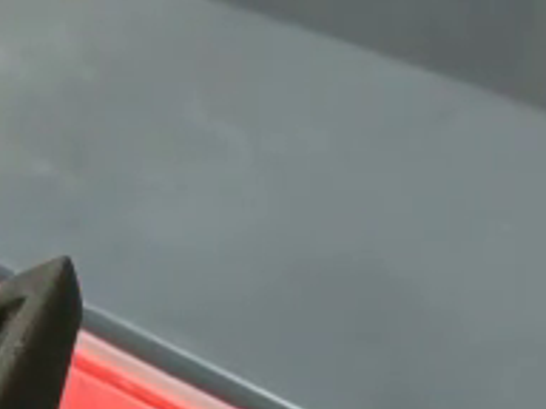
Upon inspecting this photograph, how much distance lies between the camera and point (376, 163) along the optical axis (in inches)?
11.47

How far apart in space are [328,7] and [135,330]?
15.6 cm

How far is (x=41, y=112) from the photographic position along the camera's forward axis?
322 mm

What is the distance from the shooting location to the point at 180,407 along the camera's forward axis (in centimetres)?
23.4

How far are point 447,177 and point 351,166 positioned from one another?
30mm

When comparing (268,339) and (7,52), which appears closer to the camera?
(268,339)

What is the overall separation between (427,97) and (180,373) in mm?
128

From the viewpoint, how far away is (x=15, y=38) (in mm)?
353

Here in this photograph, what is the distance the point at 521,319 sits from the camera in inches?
9.60

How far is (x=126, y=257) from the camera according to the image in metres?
0.27

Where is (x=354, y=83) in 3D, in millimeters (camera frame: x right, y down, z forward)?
(28, -40, 321)

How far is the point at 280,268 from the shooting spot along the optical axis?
0.26m

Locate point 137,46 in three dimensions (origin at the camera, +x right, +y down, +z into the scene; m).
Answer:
(-0.045, -0.054, 0.343)

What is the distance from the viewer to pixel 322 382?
0.23m

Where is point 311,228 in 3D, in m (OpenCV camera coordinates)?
(0.012, 0.008, 0.274)

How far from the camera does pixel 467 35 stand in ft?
1.10

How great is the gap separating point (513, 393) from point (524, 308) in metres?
0.03

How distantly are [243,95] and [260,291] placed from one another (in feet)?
0.28

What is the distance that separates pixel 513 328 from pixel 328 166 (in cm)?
8.1
